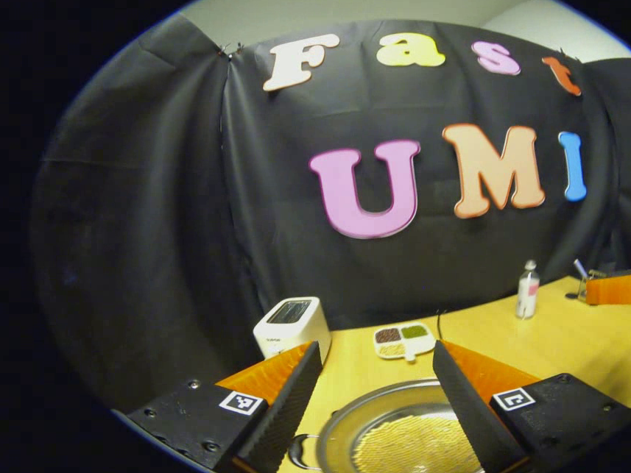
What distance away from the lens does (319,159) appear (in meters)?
0.677

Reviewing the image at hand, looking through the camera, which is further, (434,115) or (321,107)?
(321,107)

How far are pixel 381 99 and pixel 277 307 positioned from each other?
2.365 feet

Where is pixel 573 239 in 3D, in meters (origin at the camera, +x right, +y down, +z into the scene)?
(0.927, -0.001, 0.468)

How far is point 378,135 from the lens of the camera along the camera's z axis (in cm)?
60.8

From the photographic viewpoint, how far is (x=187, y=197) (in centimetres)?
60.2

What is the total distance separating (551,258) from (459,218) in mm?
432

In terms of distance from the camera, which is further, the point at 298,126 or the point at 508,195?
the point at 298,126

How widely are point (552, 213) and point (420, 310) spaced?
60.1cm

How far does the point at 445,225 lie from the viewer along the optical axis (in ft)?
1.942

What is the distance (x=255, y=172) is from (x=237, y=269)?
0.359 m

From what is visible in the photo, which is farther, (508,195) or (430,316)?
(430,316)

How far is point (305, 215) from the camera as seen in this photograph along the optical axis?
0.717 metres

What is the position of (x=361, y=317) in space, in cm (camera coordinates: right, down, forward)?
(14.0, 29.8, 71.1)

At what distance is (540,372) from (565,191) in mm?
684

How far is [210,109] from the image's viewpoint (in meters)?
0.671

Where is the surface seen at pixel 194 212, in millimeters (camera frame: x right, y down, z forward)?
(-359, -81, 626)

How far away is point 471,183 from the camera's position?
0.540m

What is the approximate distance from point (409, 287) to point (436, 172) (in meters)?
0.397

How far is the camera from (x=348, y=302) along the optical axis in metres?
0.716

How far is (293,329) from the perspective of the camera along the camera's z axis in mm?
445
